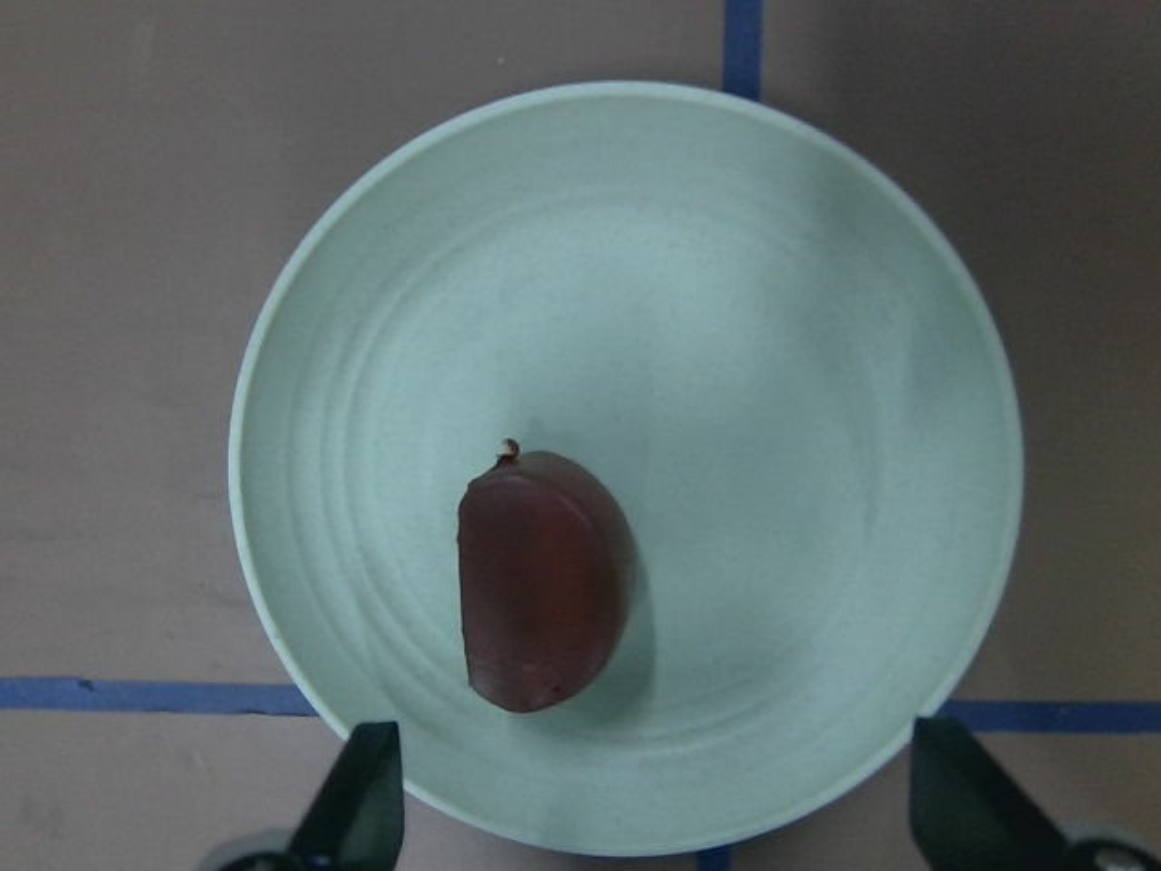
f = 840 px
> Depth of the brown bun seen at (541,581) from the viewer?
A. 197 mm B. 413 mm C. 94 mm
A
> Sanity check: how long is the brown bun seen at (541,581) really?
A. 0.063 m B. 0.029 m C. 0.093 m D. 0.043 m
A
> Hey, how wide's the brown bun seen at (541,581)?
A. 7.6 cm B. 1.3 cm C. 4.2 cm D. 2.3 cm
C
